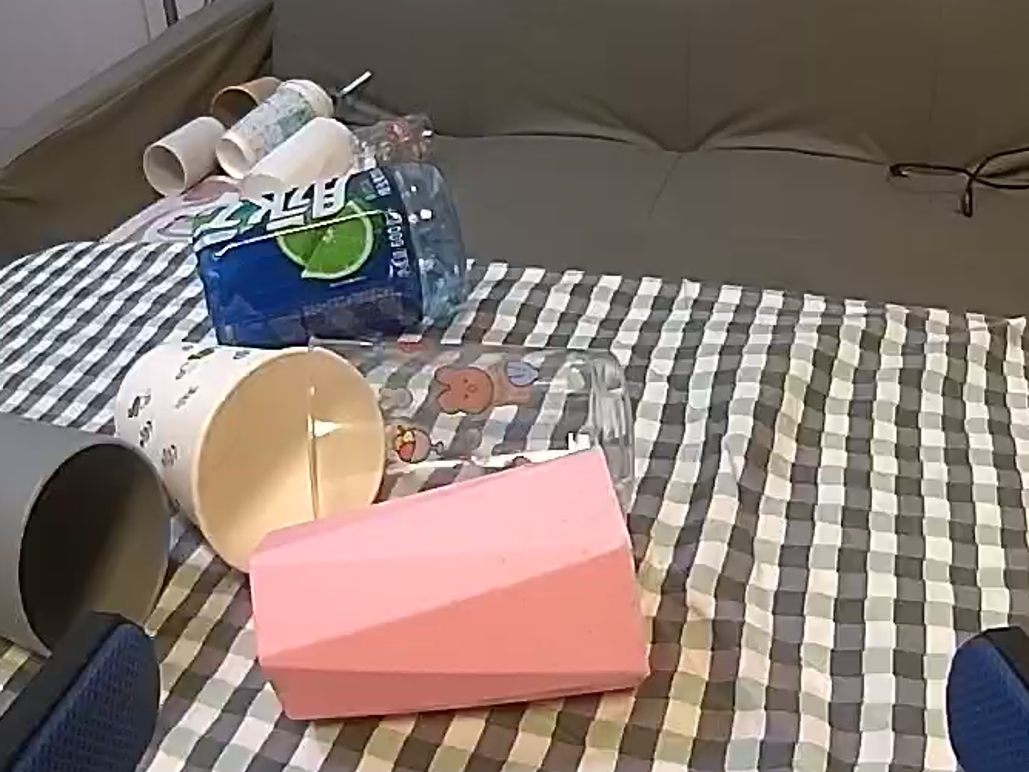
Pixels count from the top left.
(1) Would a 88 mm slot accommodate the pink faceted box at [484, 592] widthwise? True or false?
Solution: True.
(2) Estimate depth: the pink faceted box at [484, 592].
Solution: 0.217 m.
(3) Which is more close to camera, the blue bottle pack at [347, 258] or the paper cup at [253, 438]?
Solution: The paper cup.
